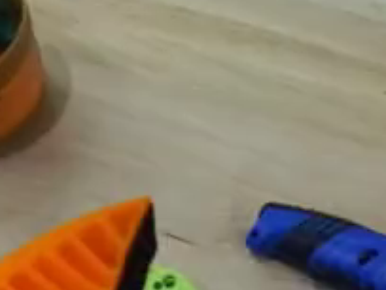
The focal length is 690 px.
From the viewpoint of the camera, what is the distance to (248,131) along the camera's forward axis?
0.584 m

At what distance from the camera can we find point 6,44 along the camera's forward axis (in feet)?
1.903

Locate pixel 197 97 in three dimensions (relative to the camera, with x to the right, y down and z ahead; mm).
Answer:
(5, -41, 607)

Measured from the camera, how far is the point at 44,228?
1.826 ft

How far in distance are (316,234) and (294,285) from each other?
0.050 meters

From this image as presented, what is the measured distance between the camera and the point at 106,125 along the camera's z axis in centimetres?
60.1

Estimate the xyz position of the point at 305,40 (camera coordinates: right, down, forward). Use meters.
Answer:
(0.103, -0.096, 0.629)

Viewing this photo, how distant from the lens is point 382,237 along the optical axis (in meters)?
0.482

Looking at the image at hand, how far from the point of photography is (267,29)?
2.100ft

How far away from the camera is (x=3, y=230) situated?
1.836ft

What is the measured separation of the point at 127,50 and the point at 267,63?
0.415 ft

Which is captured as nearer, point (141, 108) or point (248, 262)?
point (248, 262)

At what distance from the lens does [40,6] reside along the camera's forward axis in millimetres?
678

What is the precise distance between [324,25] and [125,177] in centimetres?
23.1

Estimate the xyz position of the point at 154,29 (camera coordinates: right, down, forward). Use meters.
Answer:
(-0.033, -0.106, 0.652)

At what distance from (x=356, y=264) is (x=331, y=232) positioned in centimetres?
2.9

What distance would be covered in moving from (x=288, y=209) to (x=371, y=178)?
8.9cm

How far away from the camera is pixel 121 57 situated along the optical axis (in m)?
0.638

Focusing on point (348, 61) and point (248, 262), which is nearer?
point (248, 262)

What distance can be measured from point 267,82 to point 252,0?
9.6 centimetres
